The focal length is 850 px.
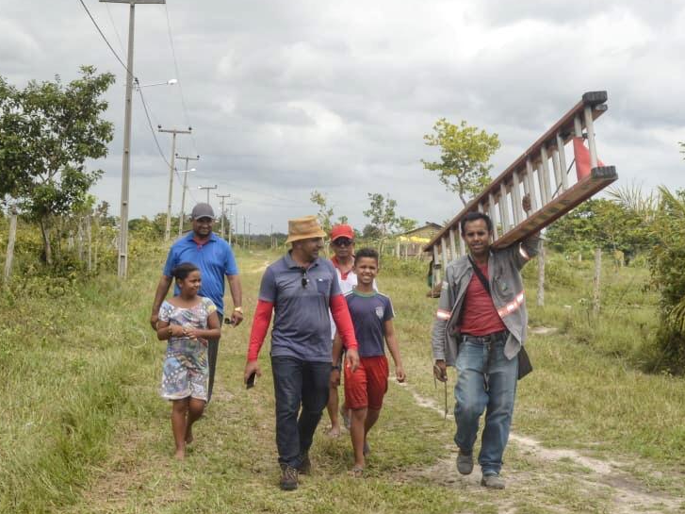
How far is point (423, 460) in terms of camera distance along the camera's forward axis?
654cm

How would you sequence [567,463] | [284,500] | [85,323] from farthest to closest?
[85,323] → [567,463] → [284,500]

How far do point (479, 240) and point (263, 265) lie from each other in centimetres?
4328

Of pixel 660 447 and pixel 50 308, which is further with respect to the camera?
pixel 50 308

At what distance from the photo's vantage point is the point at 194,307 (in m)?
6.37

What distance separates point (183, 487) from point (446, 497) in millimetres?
1695

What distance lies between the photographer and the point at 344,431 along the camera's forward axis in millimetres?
7470

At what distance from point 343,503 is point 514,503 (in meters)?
1.08

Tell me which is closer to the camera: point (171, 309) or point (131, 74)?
point (171, 309)

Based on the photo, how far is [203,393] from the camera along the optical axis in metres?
6.30

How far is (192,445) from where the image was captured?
21.7 ft

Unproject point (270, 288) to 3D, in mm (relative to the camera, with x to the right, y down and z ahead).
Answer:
(-493, 213, 5872)

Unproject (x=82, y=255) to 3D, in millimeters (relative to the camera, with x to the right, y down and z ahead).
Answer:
(-6950, -54, 22787)

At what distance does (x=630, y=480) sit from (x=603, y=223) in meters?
15.6

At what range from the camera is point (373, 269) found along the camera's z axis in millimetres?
6716

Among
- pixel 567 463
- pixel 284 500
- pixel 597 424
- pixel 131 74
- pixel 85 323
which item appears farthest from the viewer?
pixel 131 74

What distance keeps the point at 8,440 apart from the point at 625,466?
14.6 ft

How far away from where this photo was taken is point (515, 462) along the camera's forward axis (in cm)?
647

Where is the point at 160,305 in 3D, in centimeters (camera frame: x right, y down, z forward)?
(-143, 38, 672)

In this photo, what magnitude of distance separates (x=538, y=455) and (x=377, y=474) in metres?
1.45

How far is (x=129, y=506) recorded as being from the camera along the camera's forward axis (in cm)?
502

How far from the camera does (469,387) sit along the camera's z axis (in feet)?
19.2
